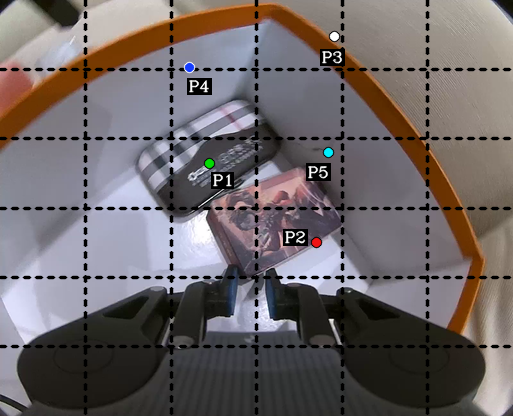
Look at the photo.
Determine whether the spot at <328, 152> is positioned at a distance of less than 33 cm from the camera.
yes
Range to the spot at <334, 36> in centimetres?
19.0
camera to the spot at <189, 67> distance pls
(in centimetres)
12.3
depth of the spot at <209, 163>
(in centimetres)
16.7
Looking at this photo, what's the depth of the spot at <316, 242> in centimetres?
17.2
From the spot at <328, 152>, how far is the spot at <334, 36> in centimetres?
14.6
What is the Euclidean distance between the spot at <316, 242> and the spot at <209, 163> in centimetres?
9.8
